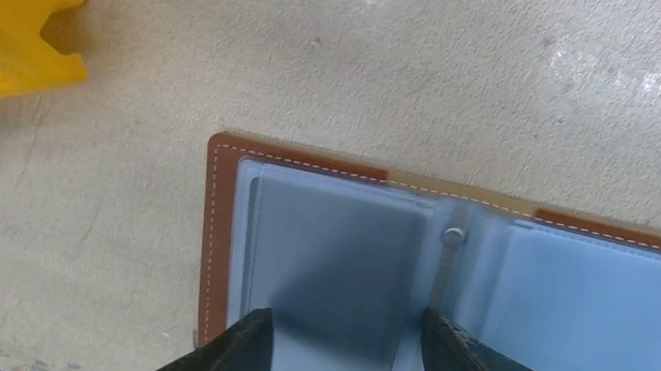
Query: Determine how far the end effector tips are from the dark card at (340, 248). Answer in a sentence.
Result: The dark card at (340, 248) is located 1.0 in from the end effector's fingertips.
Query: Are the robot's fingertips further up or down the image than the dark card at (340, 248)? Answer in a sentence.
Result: In the image, the robot's fingertips appear further down.
